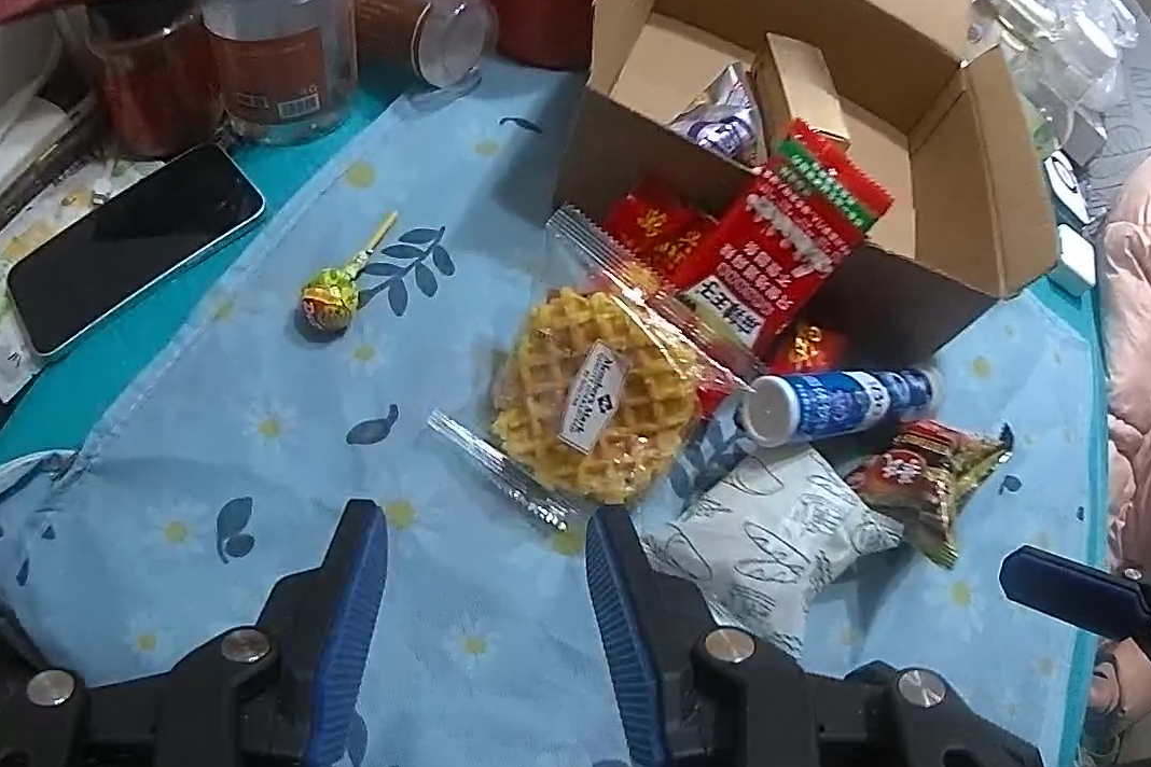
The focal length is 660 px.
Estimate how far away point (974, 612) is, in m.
0.256
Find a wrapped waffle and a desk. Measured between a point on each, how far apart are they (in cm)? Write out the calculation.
Wrapped waffle: at (596, 409), depth ≈ 25.2 cm
Desk: at (310, 436), depth ≈ 27.3 cm
Difference in the image plane ≈ 11.8 cm
Depth difference = 27.3 − 25.2 = 2.1 cm
Distance = √(difference in the image plane² + depth difference²) = √(11.8² + 2.1²) = 12.0 cm
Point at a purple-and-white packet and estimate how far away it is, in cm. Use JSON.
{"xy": [725, 113], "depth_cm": 33.5}
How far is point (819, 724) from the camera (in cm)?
6.3
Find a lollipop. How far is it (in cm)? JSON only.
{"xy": [337, 291], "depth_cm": 28.6}
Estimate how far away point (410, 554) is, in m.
0.256
